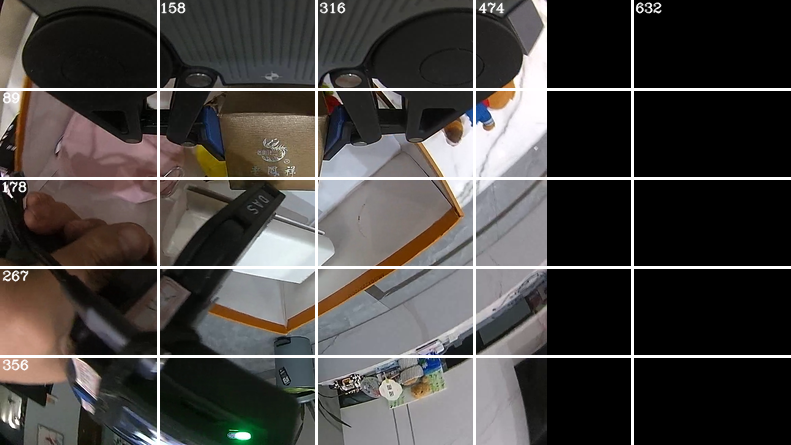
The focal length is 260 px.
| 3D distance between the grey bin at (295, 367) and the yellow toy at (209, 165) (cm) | 148.3 |
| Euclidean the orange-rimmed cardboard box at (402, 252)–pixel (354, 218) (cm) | 7.4 |
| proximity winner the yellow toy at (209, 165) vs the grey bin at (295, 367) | yellow toy |
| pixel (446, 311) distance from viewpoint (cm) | 106.9 |
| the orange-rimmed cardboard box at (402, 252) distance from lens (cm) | 19.3 |
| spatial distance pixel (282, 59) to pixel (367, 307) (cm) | 146.5 |
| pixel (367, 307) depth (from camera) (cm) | 130.3 |
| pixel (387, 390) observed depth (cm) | 117.9 |
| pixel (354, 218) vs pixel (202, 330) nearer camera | pixel (354, 218) |
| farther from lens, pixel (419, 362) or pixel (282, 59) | pixel (419, 362) |
